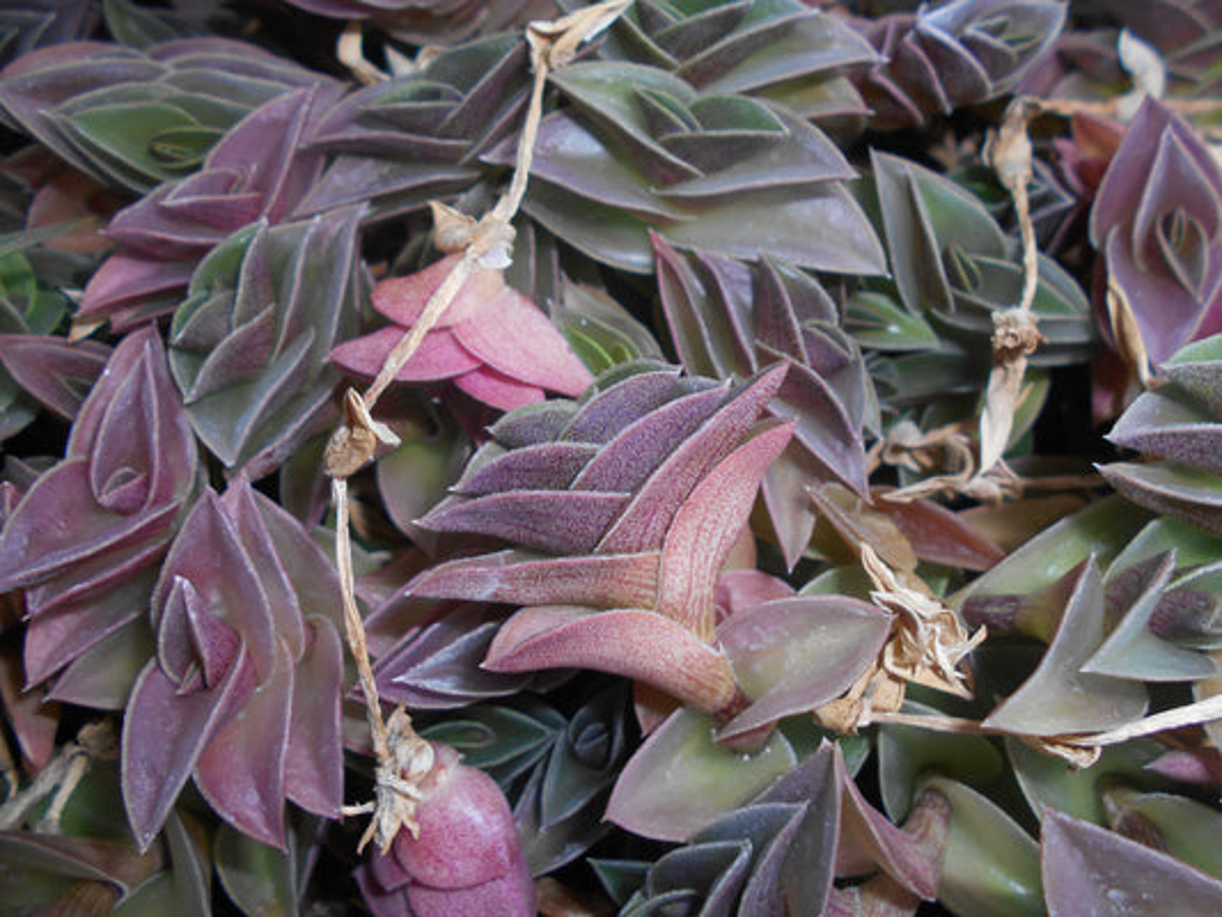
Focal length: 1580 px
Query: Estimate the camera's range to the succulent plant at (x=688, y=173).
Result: Around 16.1 cm
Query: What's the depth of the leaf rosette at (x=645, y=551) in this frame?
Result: Around 14.3 cm
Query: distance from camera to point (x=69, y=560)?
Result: Around 15.1 cm
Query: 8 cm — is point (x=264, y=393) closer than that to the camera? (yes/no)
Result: No
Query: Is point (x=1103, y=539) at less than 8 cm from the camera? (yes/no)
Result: No
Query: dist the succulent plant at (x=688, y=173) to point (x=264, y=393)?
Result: Around 4.8 cm
